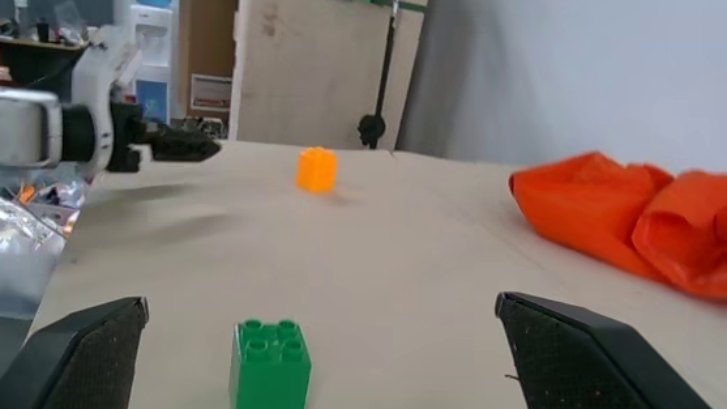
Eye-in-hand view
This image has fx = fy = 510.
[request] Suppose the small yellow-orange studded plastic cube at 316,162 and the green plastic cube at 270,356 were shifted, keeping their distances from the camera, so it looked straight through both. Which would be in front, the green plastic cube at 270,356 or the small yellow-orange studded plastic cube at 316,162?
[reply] the green plastic cube
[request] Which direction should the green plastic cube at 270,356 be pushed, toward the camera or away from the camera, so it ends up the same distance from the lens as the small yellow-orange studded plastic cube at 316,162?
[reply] away from the camera
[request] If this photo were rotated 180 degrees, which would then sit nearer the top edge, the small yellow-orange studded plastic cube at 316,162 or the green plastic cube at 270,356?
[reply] the green plastic cube
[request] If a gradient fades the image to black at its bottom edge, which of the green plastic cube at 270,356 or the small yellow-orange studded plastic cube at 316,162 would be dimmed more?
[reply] the green plastic cube
